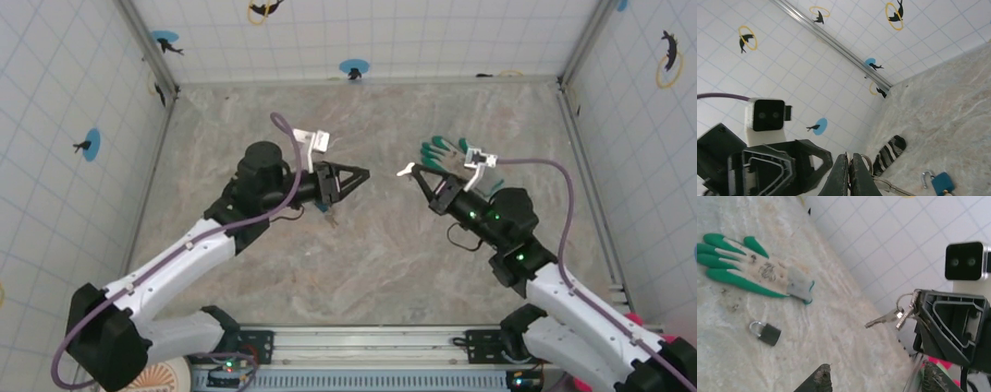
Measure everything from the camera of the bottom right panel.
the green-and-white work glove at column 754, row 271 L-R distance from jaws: left by 22.2 cm
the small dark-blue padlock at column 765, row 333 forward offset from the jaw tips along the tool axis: 23.2 cm
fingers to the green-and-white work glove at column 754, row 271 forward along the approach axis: 31.7 cm
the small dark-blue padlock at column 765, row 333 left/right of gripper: left
